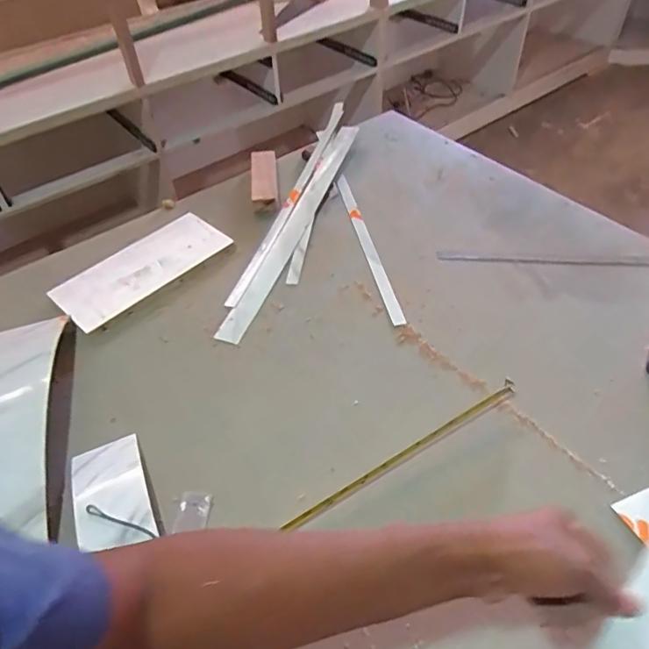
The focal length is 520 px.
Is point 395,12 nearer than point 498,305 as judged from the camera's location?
No

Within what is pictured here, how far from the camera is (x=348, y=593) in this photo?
354 millimetres

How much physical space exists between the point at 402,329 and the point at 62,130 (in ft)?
4.944

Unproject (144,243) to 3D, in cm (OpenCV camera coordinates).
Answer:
(-33.5, -15.1, 96.5)

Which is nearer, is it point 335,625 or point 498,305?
point 335,625

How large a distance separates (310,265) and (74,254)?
1.508 feet

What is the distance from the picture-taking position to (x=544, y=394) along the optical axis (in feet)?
2.331

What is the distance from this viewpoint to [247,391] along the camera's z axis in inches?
30.46

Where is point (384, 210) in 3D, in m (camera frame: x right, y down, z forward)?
(0.119, -0.225, 1.027)

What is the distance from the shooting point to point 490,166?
110.9 cm

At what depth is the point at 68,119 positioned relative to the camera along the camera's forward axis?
1727 millimetres

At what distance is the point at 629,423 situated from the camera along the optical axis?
0.672m

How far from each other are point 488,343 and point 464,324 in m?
0.049

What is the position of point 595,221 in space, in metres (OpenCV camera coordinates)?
(0.485, -0.184, 0.928)

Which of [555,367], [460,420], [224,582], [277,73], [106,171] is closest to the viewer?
[224,582]

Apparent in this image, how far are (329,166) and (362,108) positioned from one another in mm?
1453

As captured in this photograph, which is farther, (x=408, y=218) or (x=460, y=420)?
(x=408, y=218)

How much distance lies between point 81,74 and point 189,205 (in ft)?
4.844

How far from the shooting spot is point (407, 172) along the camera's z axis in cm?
111.5

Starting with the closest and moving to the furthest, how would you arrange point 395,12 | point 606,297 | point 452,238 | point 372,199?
point 606,297 → point 452,238 → point 372,199 → point 395,12

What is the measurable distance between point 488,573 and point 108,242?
2.959ft

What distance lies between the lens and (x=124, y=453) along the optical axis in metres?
0.666

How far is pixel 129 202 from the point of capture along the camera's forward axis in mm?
2392
